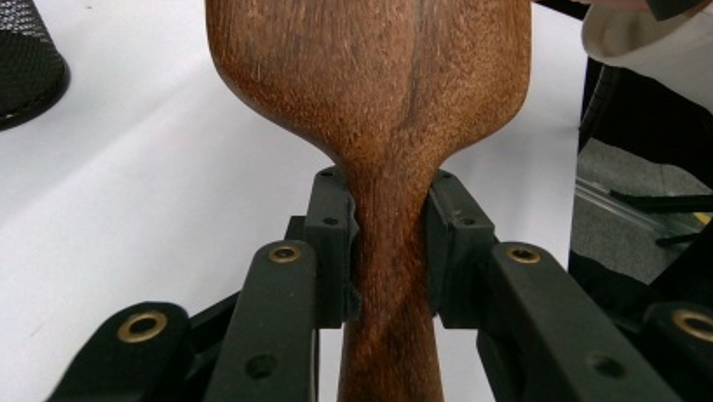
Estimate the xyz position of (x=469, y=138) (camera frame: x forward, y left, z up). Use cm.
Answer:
(10.2, -3.1, 1.7)

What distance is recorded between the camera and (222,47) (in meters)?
0.091

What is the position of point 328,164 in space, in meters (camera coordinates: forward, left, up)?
(0.219, 0.016, 0.021)

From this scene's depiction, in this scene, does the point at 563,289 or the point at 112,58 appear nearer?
the point at 563,289

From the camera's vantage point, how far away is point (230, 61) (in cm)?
9.1

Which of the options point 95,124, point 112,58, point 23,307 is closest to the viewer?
point 23,307

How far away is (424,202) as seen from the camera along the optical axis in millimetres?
96

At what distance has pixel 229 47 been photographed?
90 millimetres

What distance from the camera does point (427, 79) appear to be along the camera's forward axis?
0.095 metres

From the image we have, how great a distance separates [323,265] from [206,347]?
1.05 inches

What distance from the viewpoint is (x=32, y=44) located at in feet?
0.616

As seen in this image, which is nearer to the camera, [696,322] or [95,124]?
[696,322]

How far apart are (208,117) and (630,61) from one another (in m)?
0.258

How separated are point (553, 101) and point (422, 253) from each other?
0.893ft

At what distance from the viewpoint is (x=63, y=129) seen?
7.83 inches

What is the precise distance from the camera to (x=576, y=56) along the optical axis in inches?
14.07

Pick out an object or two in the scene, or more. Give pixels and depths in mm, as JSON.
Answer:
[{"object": "wooden brush", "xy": [382, 120], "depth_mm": 95}]

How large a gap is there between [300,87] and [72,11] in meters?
0.261
